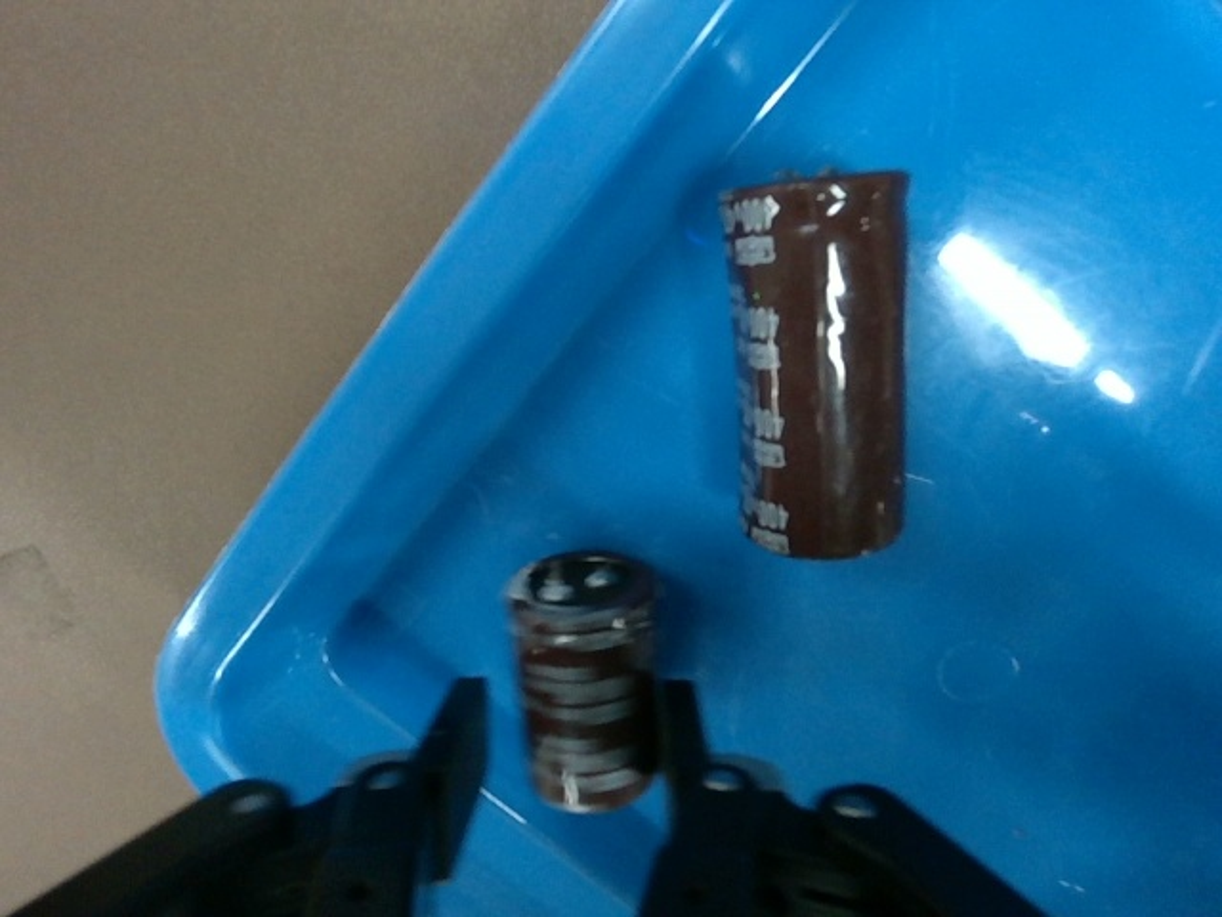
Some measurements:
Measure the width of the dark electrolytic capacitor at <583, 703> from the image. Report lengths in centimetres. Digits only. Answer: 2.5
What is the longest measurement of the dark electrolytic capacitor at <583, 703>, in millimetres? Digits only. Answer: 49
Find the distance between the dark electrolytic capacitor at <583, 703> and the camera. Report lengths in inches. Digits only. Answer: 5.2
